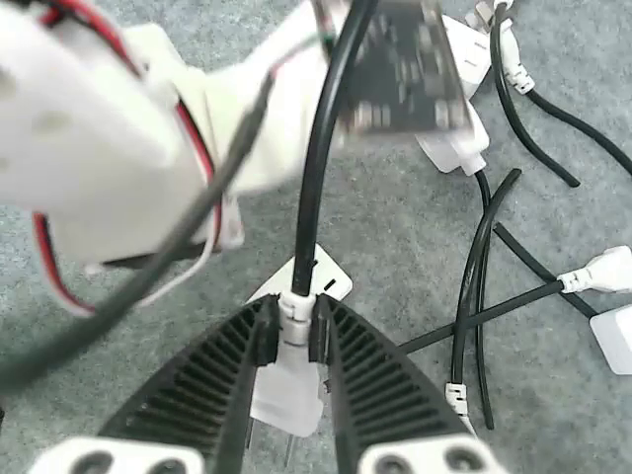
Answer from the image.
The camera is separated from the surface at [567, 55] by 10.2in.
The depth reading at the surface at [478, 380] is 8.7in.
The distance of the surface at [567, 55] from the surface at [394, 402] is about 10.0in.
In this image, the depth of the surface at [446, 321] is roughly 8.9in.
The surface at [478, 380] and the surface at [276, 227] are 5.0in apart.
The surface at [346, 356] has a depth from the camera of 4.1in.
